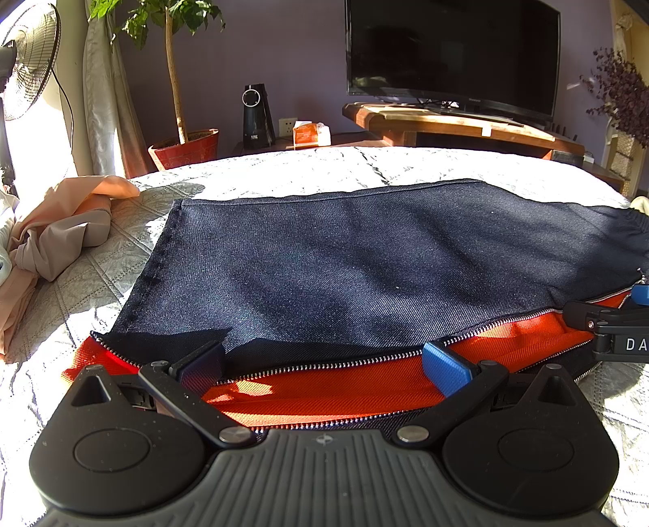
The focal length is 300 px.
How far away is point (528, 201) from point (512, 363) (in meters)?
0.241

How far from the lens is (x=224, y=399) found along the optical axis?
0.421 ft

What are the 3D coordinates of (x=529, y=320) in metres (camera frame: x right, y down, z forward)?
(0.129, 0.028, 0.155)

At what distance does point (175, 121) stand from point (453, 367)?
132.9 centimetres

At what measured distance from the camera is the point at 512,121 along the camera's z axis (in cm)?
100.0

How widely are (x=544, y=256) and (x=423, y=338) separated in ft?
0.539

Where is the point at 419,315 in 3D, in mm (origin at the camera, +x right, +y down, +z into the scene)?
(55, 23, 164)

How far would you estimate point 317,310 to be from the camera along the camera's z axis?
0.579ft

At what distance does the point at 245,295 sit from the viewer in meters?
0.190

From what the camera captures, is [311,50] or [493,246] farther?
[311,50]

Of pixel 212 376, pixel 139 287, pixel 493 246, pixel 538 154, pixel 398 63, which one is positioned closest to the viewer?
pixel 212 376

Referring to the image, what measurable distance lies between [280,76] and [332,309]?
1.235m

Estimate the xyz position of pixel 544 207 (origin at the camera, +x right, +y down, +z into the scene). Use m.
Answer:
(0.248, -0.075, 0.265)

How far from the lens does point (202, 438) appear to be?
0.057 meters

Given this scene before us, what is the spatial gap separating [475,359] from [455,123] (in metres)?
1.006

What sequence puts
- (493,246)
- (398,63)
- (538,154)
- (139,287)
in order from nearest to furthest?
(139,287)
(493,246)
(398,63)
(538,154)

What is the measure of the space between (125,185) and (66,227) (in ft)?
0.400

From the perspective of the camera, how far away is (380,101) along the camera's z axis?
1.121 meters

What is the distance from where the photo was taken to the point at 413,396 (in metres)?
0.123

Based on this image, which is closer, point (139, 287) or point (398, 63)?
point (139, 287)

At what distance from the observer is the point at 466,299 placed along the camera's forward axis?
0.171 meters

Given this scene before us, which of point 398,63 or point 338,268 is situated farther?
point 398,63

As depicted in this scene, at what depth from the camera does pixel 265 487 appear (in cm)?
4.2
